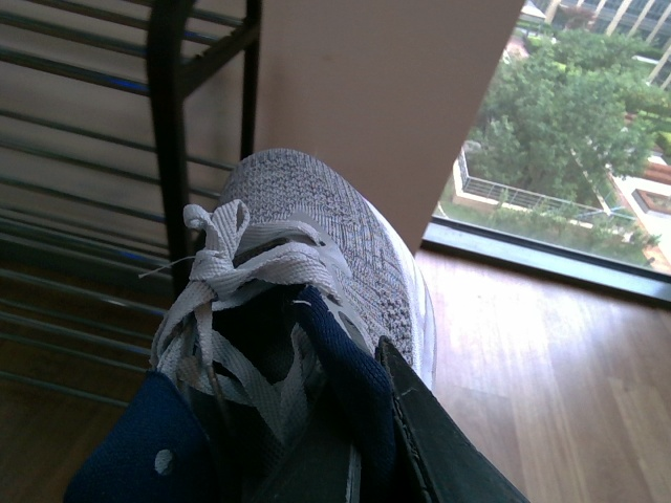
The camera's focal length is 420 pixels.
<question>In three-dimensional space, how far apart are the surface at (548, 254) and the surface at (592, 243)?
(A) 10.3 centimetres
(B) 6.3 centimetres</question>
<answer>(A) 10.3 centimetres</answer>
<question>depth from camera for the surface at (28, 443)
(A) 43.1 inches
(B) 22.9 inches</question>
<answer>(B) 22.9 inches</answer>
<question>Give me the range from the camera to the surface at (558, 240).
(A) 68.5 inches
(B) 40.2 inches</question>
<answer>(B) 40.2 inches</answer>
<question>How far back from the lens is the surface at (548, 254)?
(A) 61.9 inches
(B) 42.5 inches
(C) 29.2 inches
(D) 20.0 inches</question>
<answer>(B) 42.5 inches</answer>
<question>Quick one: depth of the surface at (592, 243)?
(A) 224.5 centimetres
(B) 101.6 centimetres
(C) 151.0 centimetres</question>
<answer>(B) 101.6 centimetres</answer>
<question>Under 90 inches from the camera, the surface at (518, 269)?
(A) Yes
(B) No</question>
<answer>(A) Yes</answer>
